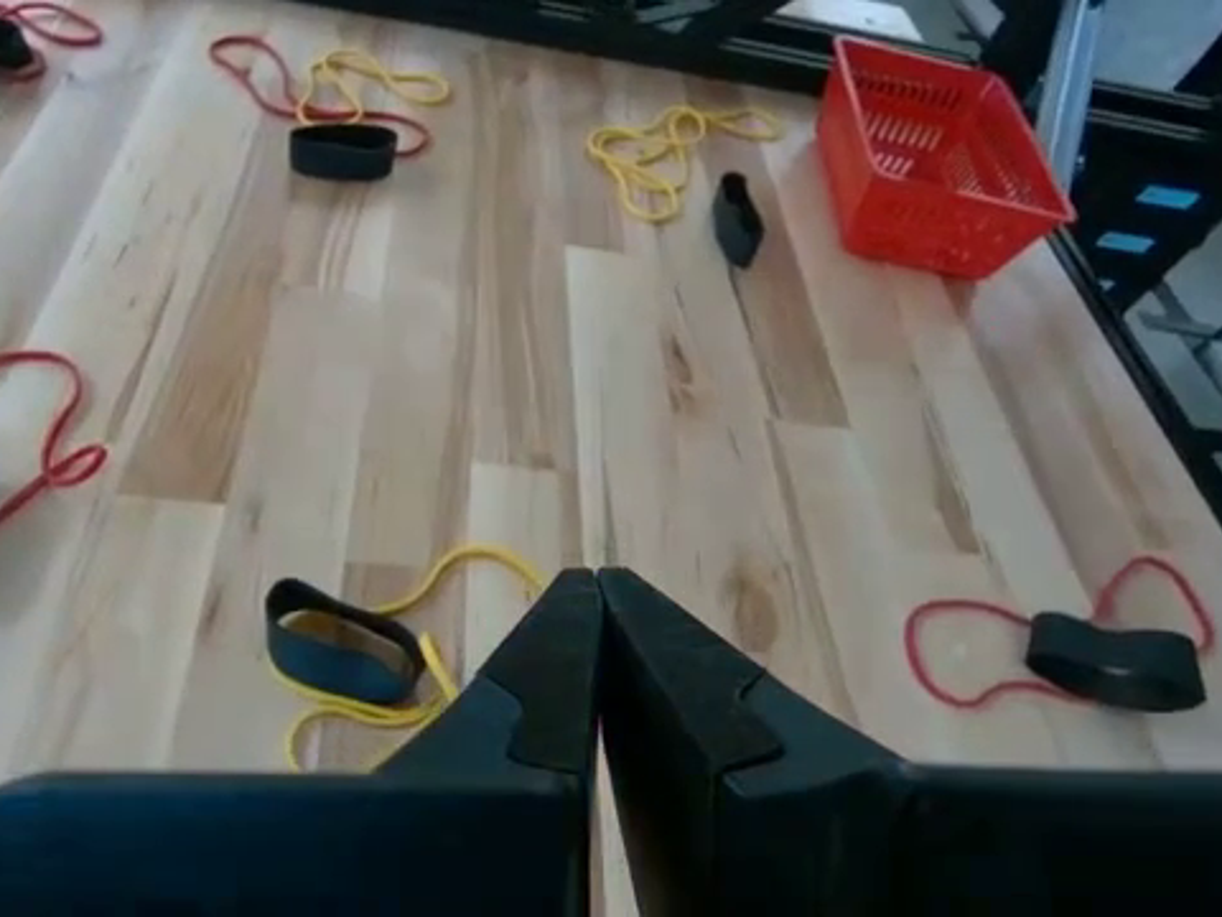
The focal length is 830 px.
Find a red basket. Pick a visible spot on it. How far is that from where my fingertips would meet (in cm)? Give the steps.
Where the fingertips would meet: pixel (603, 610), depth ≈ 11.0 cm
Red basket: pixel (948, 199), depth ≈ 42.1 cm
Forward = object depth - fingertip depth = 42.1 - 11.0 = 31.1 cm
Right of the fingertips ≈ 20.6 cm
Down from the fingertips ≈ -15.5 cm
Distance = sqrt(forward^2 + right^2 + down^2) = sqrt(31.1^2 + 20.6^2 + (-15.5)^2) = 40.4 cm
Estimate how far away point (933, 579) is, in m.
0.34
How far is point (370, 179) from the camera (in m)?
0.42
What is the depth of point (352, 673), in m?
0.26
